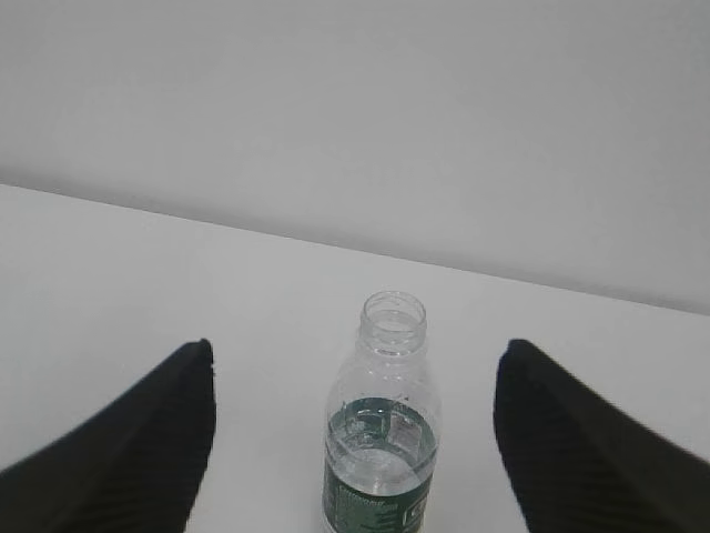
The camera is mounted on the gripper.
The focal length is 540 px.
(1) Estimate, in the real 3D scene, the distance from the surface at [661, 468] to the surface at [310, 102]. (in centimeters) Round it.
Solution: 47 centimeters.
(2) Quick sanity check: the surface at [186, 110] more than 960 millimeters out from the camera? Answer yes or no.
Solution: No.
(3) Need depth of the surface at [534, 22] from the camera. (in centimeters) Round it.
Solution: 42 centimeters.
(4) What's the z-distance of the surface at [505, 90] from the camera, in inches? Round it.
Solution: 18 inches.
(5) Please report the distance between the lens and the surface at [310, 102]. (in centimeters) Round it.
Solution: 50 centimeters.
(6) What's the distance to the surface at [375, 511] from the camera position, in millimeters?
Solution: 275 millimeters.
